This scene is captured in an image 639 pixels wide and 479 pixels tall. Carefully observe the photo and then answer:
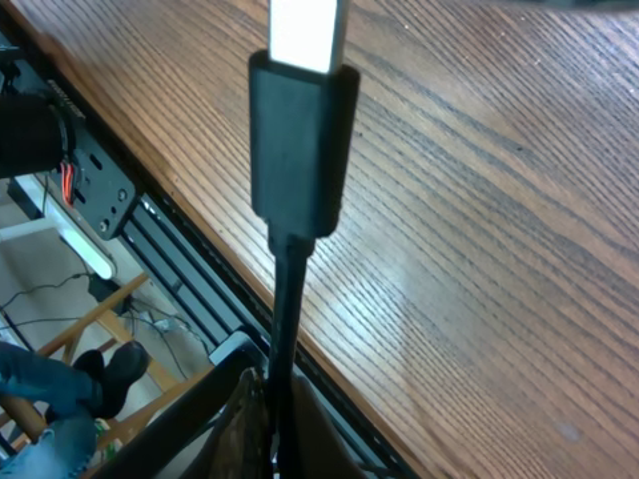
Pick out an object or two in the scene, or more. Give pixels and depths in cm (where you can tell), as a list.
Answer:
- charger cable (286, 319)
- black rail (169, 253): 33.9 cm

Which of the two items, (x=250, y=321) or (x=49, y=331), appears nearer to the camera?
(x=250, y=321)

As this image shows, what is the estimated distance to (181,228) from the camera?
0.334 meters

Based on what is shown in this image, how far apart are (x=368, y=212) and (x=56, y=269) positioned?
7.072ft

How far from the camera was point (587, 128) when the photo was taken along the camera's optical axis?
0.221 metres

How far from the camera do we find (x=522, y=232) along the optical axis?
9.73 inches

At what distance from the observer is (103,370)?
1.354m

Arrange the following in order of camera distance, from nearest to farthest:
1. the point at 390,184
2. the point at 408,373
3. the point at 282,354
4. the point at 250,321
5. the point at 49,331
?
the point at 282,354 < the point at 390,184 < the point at 408,373 < the point at 250,321 < the point at 49,331

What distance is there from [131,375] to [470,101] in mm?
1446

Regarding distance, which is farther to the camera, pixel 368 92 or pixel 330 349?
pixel 330 349

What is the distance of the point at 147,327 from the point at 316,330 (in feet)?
5.545

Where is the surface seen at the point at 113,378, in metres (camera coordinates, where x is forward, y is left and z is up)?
(1.343, 0.665, -0.450)

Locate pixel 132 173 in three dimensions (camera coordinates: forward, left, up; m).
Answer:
(0.331, 0.148, 0.052)

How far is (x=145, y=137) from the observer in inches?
13.30

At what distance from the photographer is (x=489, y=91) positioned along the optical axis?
0.233 meters

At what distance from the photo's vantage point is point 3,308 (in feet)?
7.590

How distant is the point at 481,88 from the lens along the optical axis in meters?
0.234

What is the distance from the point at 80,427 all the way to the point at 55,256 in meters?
1.238
